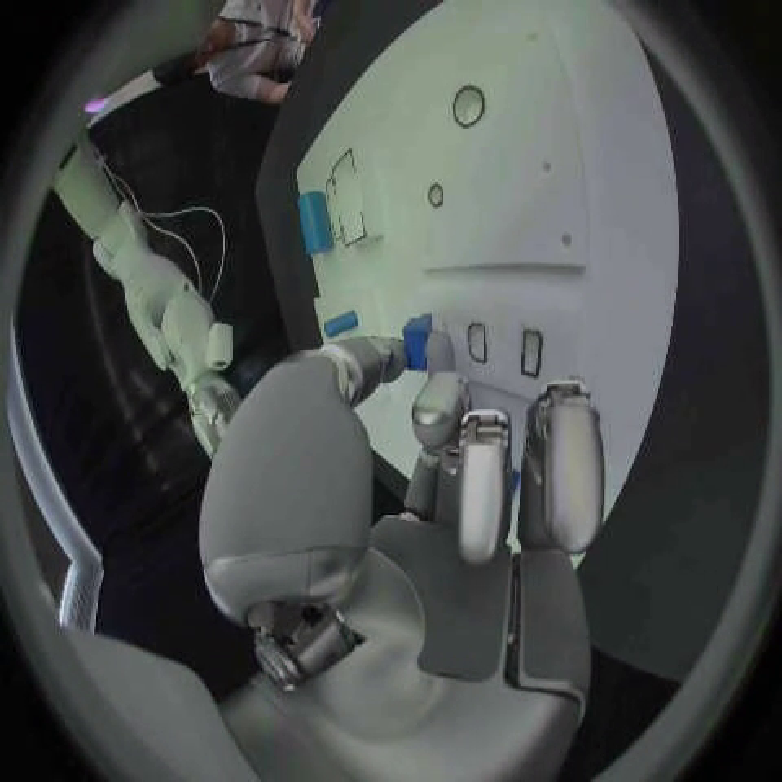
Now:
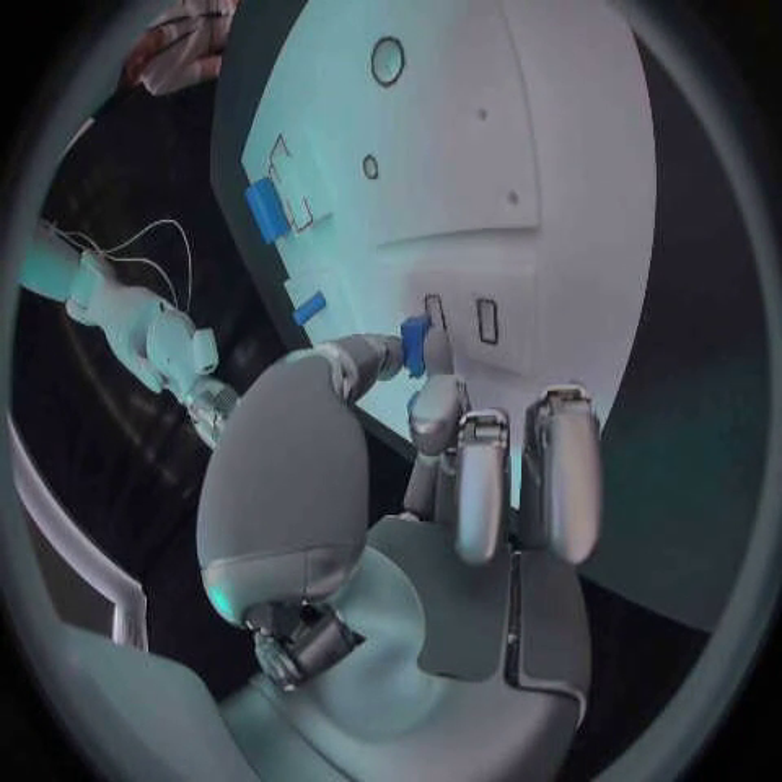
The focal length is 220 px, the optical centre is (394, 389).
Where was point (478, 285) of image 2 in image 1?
[524, 317]
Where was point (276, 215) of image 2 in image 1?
[323, 229]
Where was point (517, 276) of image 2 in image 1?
[561, 310]
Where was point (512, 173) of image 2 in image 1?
[565, 218]
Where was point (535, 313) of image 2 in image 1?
[574, 347]
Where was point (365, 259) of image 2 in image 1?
[410, 284]
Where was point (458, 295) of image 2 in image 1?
[503, 326]
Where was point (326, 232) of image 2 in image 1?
[373, 252]
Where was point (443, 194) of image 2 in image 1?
[502, 229]
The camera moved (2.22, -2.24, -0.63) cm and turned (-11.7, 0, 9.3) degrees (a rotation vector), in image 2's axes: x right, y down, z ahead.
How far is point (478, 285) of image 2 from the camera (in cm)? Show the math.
In image 1: (524, 317)
Lens distortion: too large to triangulate
Depth ~ 10.8 cm
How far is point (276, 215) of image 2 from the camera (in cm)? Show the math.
In image 1: (323, 229)
Lens distortion: too large to triangulate
Depth ~ 19.7 cm
